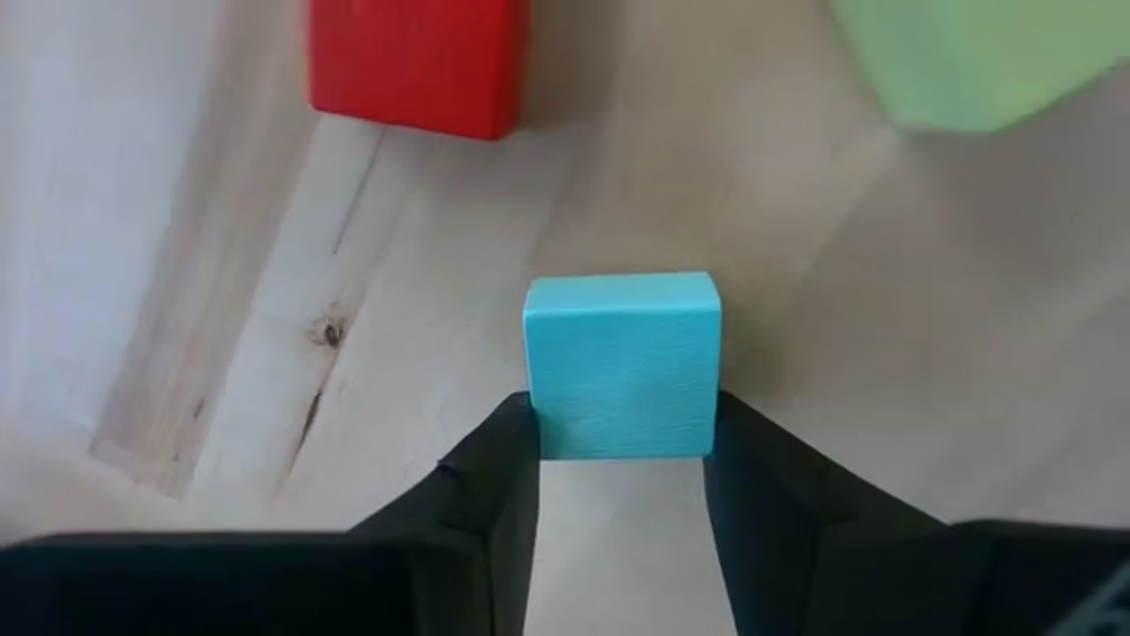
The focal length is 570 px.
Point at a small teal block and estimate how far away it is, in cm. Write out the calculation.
Pixel: (622, 329)
Edges: (529, 368), (720, 363)
Apparent size = sqrt((720 - 529)^2 + (368 - 363)^2) = 191 px
Actual size: about 2.9 cm
Distance = focal length * actual size / apparent size = 570 * 2.9 / 191 = 8.7 cm
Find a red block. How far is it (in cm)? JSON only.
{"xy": [414, 59], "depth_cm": 7.5}
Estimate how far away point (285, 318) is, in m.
0.109
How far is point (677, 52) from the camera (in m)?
0.083
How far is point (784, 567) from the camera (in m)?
0.070
